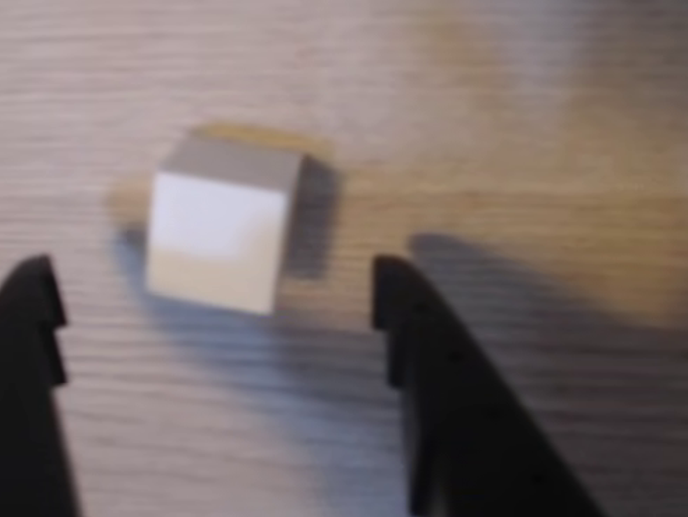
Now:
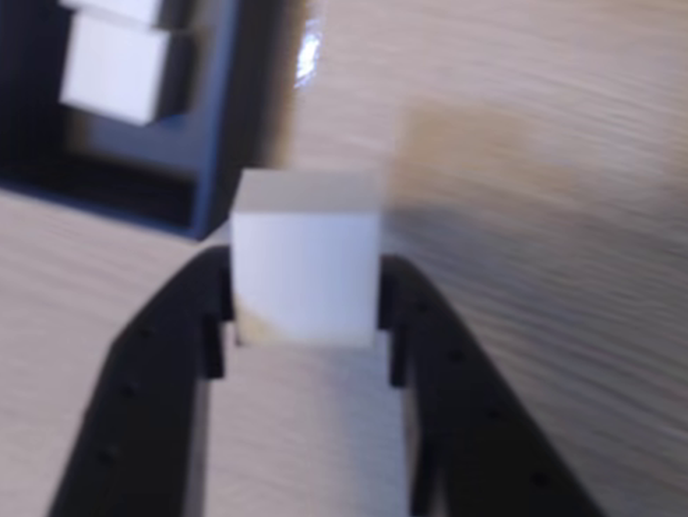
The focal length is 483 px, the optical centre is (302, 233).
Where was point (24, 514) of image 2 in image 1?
out of view
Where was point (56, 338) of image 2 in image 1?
out of view
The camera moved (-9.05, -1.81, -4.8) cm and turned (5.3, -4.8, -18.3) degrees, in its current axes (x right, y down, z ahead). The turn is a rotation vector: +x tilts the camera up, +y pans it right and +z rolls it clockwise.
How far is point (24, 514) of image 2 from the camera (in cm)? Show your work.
Same point in image 1: out of view, so can't triangulate
Estimated depth ≈ 18.8 cm
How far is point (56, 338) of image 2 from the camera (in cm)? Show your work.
Same point in image 1: out of view, so can't triangulate
Estimated depth ≈ 17.3 cm
